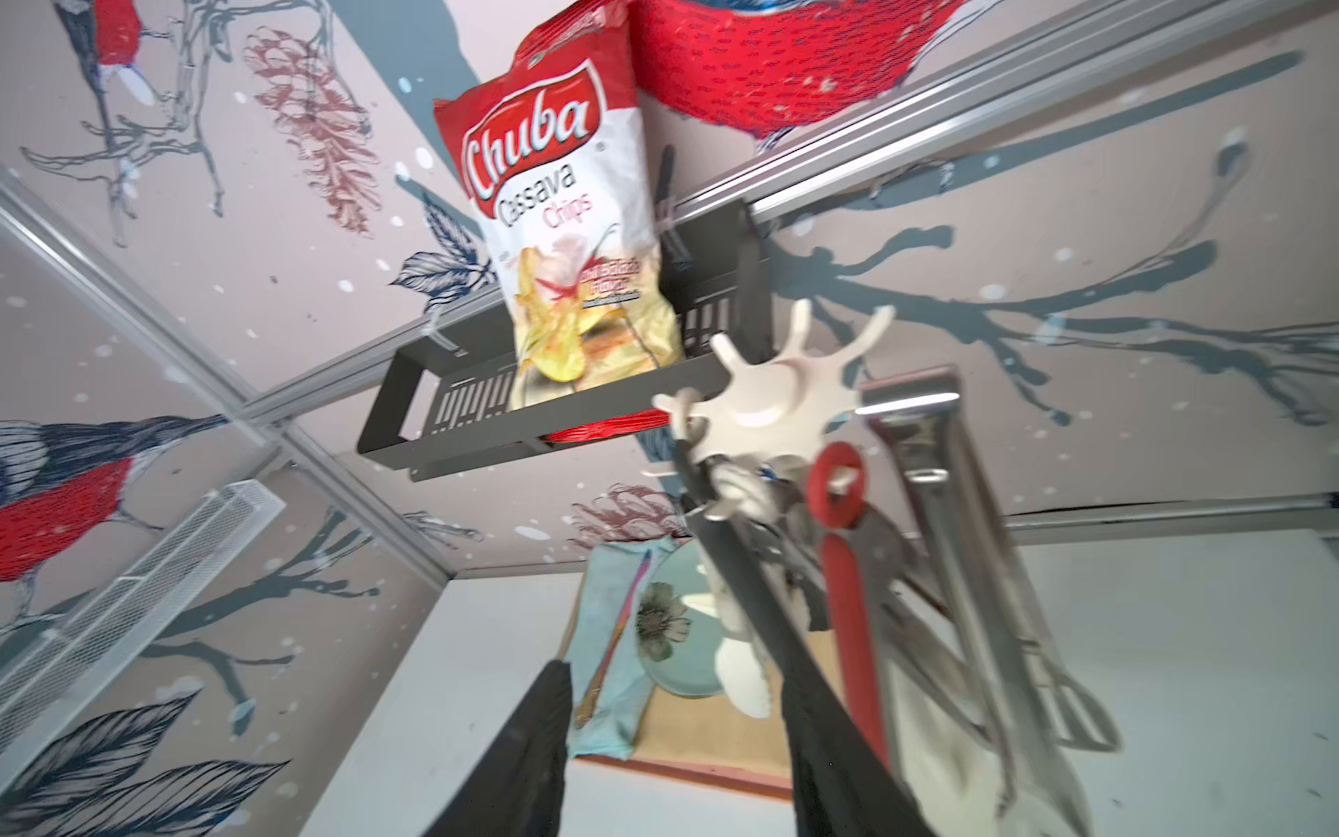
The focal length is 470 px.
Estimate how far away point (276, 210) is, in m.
0.514
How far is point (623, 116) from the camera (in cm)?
30.7
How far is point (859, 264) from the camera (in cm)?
41.6
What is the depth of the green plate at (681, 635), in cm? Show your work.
Actual span ~ 17.1 cm
Edges: (674, 552), (685, 696)
Apparent span = sqrt((685 - 674)**2 + (696 - 552)**2) = 144 px
Depth = focal length * actual span / apparent span = 470 * 17.1 / 144 = 55.8 cm
